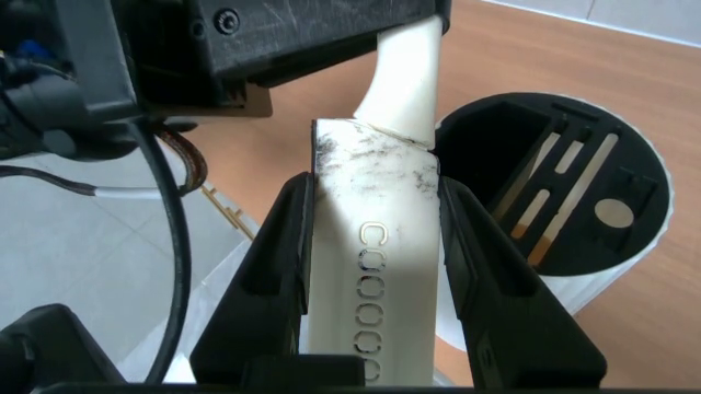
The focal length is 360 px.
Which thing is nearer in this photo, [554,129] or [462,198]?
[462,198]

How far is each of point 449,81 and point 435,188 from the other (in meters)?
0.517

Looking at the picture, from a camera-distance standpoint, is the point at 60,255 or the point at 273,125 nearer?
the point at 273,125

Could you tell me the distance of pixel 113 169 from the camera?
0.959 m

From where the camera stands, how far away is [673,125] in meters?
0.459

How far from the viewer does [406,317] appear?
12.1cm

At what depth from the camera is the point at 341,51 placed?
15.1cm

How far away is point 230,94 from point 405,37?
74 mm

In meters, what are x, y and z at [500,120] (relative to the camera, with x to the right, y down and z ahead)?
(0.109, -0.054, 0.259)

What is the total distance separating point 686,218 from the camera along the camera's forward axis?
388mm

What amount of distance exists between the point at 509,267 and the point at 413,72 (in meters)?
0.078

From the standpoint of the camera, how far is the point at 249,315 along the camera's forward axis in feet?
0.248

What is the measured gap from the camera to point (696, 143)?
0.438 metres

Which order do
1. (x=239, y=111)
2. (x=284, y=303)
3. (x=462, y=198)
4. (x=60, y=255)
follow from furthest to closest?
(x=60, y=255), (x=239, y=111), (x=462, y=198), (x=284, y=303)

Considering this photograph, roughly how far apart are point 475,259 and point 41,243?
1152mm

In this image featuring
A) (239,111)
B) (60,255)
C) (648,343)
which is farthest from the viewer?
(60,255)

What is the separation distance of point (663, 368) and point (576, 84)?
1.295ft

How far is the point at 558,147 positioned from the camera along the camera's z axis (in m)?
0.236

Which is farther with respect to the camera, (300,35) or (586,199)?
(586,199)

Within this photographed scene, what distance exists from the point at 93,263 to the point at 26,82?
1065 mm

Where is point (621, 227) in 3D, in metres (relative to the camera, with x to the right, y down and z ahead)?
(0.152, 0.018, 0.199)

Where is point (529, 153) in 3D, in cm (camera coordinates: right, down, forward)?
(12.1, -2.8, 23.9)

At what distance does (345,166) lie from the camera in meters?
0.130
